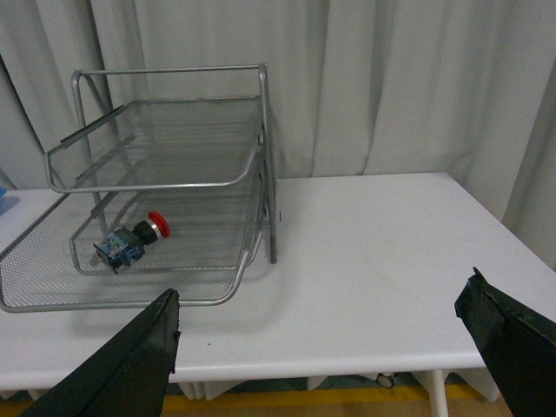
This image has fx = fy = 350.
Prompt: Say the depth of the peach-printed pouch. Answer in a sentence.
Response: I don't see any peach-printed pouch in this image.

Prompt: Point to a button, then give the depth in inches.
Response: (133,241), 14.7 inches

